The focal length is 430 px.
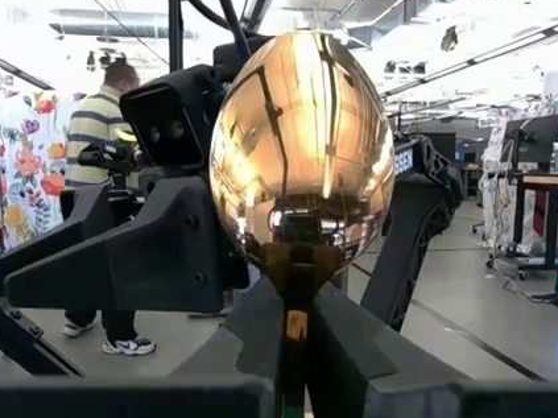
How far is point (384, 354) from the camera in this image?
0.07 m

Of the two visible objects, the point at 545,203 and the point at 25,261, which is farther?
the point at 545,203

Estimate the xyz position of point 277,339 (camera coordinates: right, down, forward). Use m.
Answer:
(0.000, 0.021, 0.069)

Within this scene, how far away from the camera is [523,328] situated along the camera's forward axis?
8.978 ft

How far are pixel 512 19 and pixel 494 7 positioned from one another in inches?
9.27

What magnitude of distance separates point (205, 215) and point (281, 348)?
0.11 metres

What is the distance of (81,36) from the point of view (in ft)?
15.34

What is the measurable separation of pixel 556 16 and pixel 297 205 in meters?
5.79

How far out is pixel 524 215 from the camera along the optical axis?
160.81 inches

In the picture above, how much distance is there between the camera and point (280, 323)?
2.99 inches

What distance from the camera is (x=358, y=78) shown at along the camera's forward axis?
0.09 m

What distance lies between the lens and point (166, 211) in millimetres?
175

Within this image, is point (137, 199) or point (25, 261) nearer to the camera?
point (25, 261)

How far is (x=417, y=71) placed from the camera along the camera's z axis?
523.9 cm

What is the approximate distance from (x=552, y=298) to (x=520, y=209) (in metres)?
1.06

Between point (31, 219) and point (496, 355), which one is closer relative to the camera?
point (496, 355)

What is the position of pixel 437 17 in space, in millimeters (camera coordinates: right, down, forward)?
(1779, -2160, 4980)

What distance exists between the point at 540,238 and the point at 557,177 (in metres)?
0.99

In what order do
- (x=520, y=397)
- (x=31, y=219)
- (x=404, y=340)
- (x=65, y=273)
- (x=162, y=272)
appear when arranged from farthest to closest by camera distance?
1. (x=31, y=219)
2. (x=162, y=272)
3. (x=65, y=273)
4. (x=404, y=340)
5. (x=520, y=397)

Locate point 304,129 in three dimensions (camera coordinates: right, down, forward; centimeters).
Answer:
(0.5, -1.6, 8.6)

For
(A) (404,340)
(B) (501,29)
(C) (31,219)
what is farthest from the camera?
(B) (501,29)

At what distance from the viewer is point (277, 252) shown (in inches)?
3.40

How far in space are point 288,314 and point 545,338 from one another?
3029 millimetres
